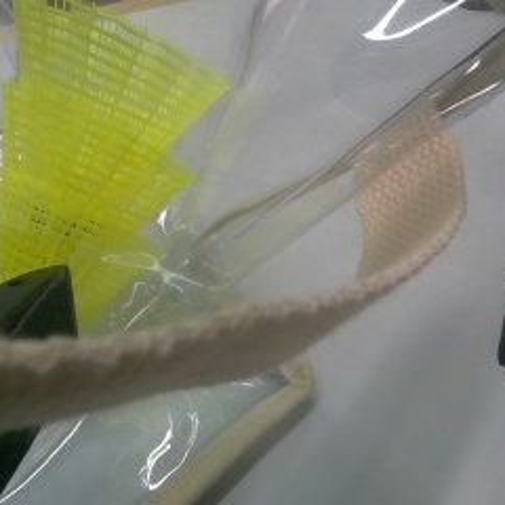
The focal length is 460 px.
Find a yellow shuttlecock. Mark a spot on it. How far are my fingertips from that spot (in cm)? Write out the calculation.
Where the fingertips would meet: pixel (281, 283), depth ≈ 11.4 cm
Yellow shuttlecock: pixel (106, 95), depth ≈ 11.9 cm
Ahead = object depth − fingertip depth = 11.9 − 11.4 = 0.5 cm
Right of the fingertips ≈ -4.5 cm
Down from the fingertips ≈ -4.9 cm
Straight-line distance = √(ahead² + right² + down²) = √(0.5² + (-4.5)² + (-4.9)²) = 6.7 cm
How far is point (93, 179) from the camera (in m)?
0.125
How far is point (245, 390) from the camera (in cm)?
16.4
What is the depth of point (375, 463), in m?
0.154
